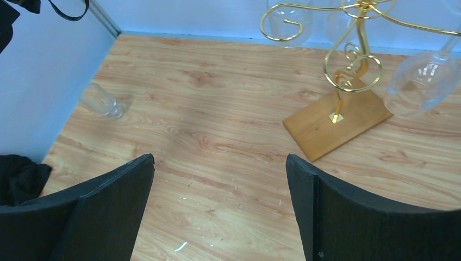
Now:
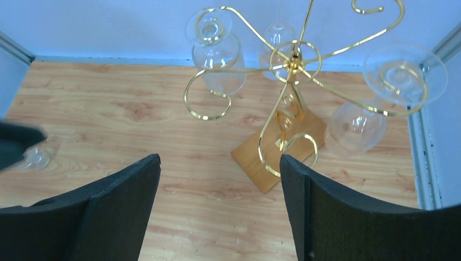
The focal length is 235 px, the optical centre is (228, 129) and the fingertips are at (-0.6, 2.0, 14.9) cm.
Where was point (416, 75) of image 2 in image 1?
out of view
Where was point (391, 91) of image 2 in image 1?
out of view
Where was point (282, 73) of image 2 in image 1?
[353, 12]
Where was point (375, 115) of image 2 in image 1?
[447, 61]
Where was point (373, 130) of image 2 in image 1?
[444, 79]
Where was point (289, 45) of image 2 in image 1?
out of view
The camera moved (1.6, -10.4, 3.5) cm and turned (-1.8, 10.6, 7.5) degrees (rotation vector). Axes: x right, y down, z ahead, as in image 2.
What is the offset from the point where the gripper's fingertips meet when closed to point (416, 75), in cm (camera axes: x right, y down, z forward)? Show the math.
In image 1: out of view, so can't triangulate
Depth by eye: about 21.1 cm
Right of the camera: about 17.2 cm
Down from the camera: about -4.9 cm
Offset = (right, down, depth) - fingertips = (17.2, -4.9, 21.1) - (-0.6, 2.0, 14.9) = (17.8, -6.9, 6.2) cm
Would closing now pinch that exact spot? no
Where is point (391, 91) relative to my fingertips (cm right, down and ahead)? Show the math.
In image 1: out of view, so can't triangulate
Depth by eye: about 21.2 cm
Right of the camera: about 14.9 cm
Down from the camera: about -3.5 cm
Offset = (right, down, depth) - fingertips = (14.9, -3.5, 21.2) - (-0.6, 2.0, 14.9) = (15.5, -5.5, 6.3) cm
Would closing now pinch that exact spot? no
